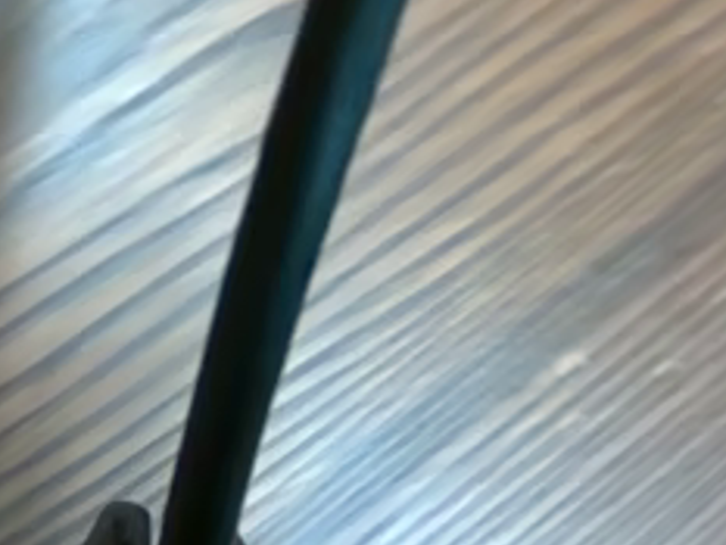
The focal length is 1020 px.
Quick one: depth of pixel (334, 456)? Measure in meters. 0.168
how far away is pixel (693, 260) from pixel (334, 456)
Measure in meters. 0.073
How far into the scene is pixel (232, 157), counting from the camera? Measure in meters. 0.151
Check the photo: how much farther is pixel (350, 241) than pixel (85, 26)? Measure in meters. 0.023
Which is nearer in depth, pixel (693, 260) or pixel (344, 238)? pixel (344, 238)
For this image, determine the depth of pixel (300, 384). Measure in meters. 0.163
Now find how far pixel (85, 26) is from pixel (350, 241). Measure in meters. 0.053
